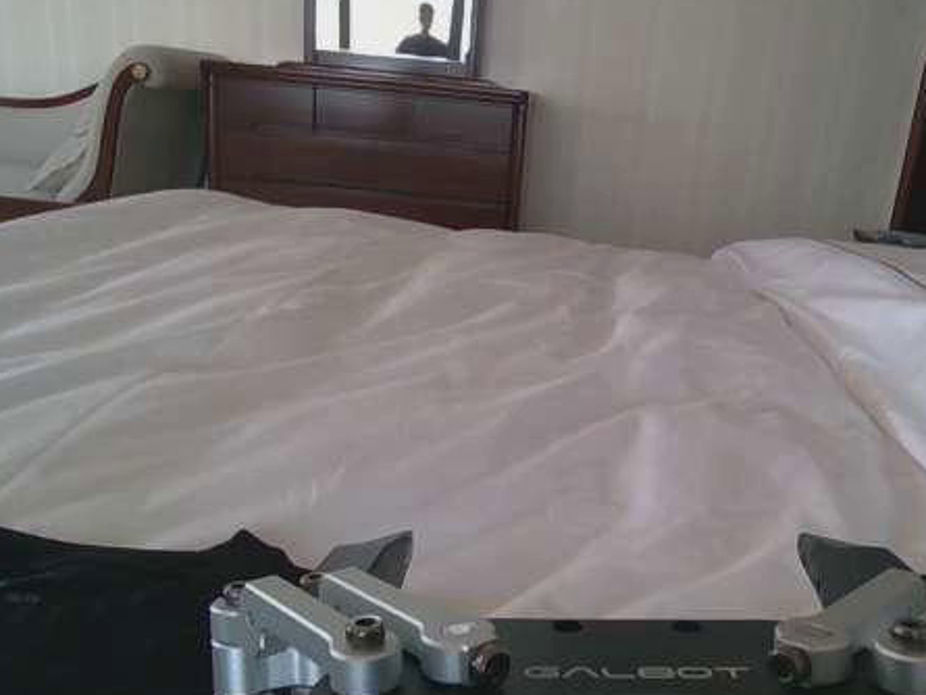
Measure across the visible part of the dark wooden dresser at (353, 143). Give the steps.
True size: about 113.5 cm
Opposite edges: (208, 129), (523, 160)
Size in the image = sqrt((523 - 208)^2 + (160 - 129)^2) = 317 px
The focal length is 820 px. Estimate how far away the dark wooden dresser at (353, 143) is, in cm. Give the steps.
Distance = focal length * true size / size in the image = 820 * 113.5 / 317 = 293.6 cm
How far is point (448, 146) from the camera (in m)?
2.921
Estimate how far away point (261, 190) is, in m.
2.968
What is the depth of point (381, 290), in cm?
100.4
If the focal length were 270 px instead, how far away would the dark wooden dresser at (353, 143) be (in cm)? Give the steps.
Distance = focal length * true size / size in the image = 270 * 113.5 / 317 = 96.7 cm
